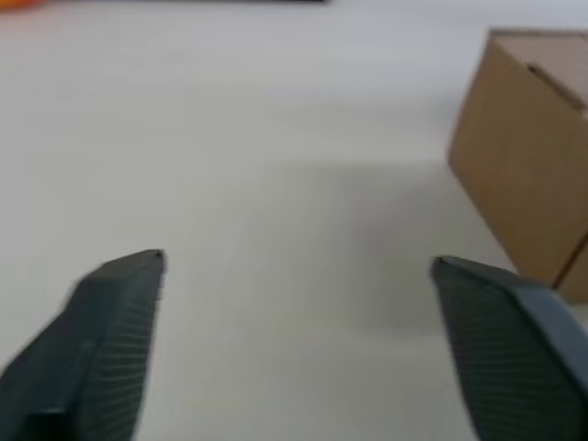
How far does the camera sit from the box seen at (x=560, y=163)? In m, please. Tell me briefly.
Depth: 0.166 meters.
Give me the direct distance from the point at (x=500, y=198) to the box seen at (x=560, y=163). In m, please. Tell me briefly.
That's roughly 0.037 meters.
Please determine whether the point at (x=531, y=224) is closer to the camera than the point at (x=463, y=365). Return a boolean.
false
